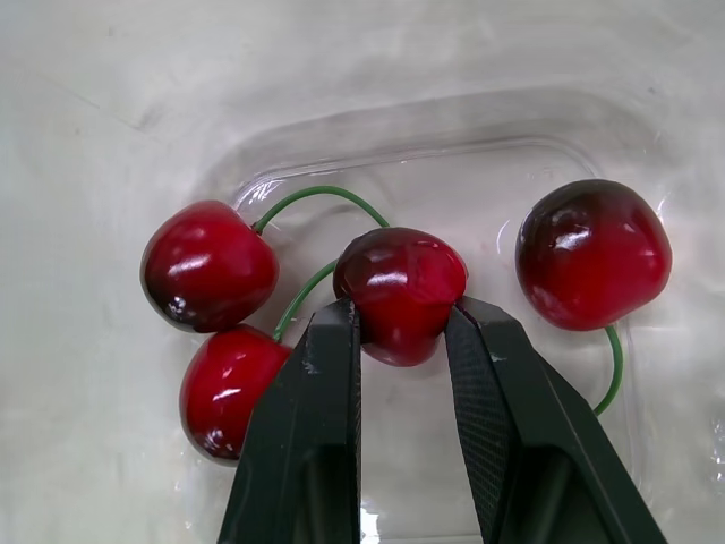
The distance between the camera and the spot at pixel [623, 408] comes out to 11 centimeters.
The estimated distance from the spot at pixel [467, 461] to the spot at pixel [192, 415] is 6 centimeters.
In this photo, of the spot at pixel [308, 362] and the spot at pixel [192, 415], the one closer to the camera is the spot at pixel [308, 362].
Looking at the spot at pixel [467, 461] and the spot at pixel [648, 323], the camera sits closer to the spot at pixel [467, 461].
